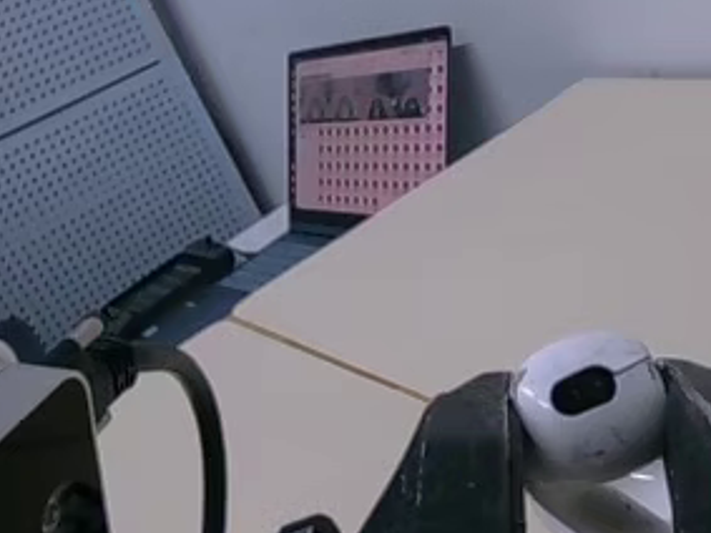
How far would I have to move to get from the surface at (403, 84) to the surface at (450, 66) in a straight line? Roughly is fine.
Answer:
It comes to 0.07 m.
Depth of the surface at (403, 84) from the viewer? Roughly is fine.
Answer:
Its depth is about 1.04 m.
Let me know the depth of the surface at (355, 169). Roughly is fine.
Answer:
Maybe 1.12 m.
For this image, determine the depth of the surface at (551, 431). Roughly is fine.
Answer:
The surface at (551, 431) sits about 0.09 m away.
